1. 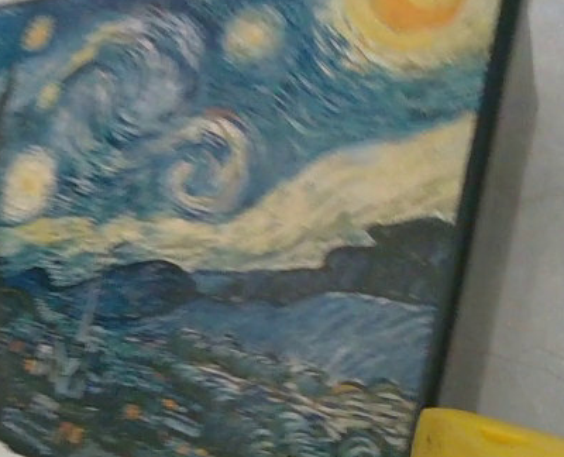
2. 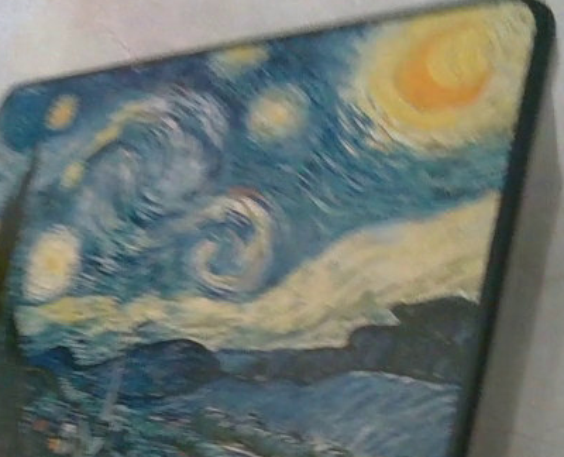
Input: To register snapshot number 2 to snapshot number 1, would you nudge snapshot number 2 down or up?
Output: up
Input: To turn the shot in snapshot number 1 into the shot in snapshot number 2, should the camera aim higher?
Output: yes
